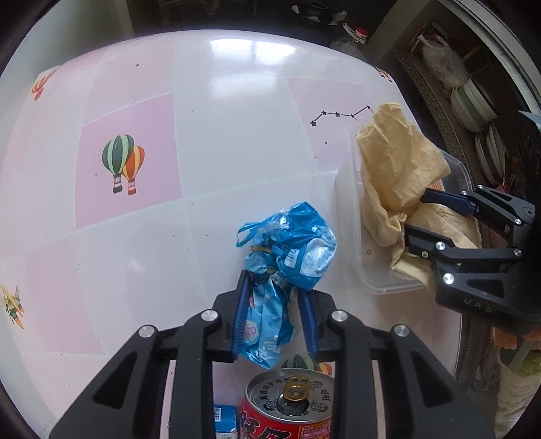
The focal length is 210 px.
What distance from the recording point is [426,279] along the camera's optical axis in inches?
4.24

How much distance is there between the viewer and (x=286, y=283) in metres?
0.102

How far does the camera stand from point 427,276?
0.108 metres

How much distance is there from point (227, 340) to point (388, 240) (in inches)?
4.55

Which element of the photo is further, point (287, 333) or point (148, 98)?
point (148, 98)

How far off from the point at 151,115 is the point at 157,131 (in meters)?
0.022

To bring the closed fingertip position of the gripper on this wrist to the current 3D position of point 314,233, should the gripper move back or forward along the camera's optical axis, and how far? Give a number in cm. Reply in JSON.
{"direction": "back", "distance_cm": 2.9}

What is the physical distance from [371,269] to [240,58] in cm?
25.0

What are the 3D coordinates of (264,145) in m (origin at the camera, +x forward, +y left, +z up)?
(0.159, 0.004, 0.066)

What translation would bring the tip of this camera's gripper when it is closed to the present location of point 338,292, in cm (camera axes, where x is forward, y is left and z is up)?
(2.2, -5.4, -1.6)

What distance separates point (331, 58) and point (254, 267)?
0.867ft

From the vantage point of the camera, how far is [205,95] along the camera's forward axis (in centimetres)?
15.7

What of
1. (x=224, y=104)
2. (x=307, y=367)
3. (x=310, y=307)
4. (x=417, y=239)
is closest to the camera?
(x=310, y=307)

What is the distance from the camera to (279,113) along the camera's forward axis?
0.542 ft

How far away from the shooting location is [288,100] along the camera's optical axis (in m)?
0.169

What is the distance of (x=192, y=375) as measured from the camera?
0.151 ft

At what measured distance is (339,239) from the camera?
15.9 centimetres

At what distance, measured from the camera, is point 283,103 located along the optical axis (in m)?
0.168

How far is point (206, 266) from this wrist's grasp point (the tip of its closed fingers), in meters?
0.046

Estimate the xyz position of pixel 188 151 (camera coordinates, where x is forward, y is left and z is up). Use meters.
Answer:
(0.148, 0.065, 0.060)

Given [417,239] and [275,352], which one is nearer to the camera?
[275,352]

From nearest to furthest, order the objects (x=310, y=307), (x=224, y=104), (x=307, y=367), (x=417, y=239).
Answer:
(x=310, y=307) < (x=417, y=239) < (x=307, y=367) < (x=224, y=104)

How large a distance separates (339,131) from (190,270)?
17.4 cm

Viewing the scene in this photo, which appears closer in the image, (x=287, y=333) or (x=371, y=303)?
(x=287, y=333)

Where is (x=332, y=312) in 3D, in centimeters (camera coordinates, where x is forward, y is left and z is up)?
(7.7, -2.5, -3.4)

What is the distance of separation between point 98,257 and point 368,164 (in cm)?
21.2

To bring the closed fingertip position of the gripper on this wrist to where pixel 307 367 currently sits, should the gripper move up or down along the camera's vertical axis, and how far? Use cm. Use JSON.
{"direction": "down", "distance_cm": 7.7}
